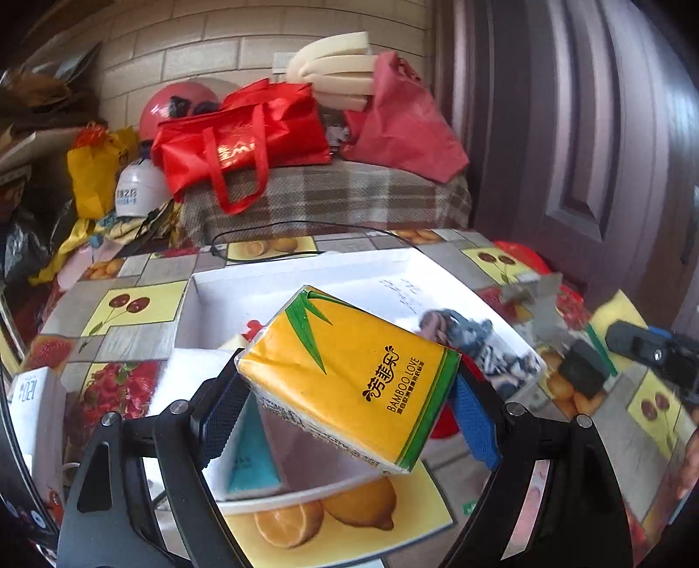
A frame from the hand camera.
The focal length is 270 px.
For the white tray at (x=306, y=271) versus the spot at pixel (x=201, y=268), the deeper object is the spot at pixel (x=201, y=268).
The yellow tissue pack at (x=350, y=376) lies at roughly 9cm from the camera.
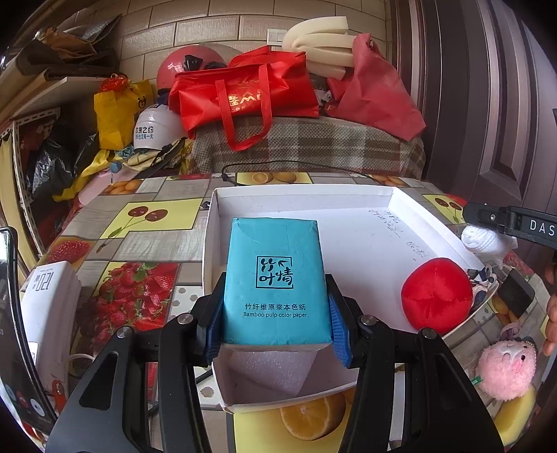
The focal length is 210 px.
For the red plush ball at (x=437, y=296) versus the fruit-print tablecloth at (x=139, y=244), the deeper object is the fruit-print tablecloth.
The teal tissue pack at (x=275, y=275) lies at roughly 10cm from the camera.
